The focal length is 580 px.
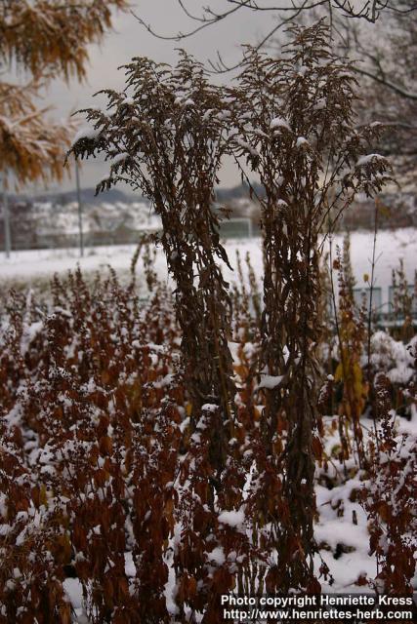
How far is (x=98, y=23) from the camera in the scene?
8.59 metres

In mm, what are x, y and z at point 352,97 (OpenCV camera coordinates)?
(552, -828, 2217)

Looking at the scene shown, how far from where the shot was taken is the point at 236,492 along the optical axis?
89.0 inches

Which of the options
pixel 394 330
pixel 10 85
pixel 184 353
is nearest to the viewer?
pixel 184 353

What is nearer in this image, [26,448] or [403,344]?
[26,448]

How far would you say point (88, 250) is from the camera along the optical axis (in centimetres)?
2927

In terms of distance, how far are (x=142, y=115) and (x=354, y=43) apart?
32.2 feet

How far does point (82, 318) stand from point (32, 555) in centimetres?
298

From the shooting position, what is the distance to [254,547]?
2.07 metres

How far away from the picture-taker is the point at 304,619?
216 centimetres

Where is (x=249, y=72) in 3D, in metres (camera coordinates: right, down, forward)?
(0.16, -0.95, 2.29)

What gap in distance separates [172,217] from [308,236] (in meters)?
0.60

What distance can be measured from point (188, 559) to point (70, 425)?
4.25 ft

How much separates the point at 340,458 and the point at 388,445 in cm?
136

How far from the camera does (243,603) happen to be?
2230 mm

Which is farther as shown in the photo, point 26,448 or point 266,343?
point 26,448

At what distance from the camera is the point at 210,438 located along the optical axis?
2.61 m

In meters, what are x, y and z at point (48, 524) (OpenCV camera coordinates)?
(-0.65, 0.86, 2.33)

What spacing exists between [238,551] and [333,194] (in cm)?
192

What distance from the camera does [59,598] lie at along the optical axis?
6.98ft

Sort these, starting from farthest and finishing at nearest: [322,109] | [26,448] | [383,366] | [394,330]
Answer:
[394,330] → [383,366] → [26,448] → [322,109]

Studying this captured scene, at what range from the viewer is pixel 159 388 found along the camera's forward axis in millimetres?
3844

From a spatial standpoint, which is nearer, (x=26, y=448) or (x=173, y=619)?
(x=173, y=619)
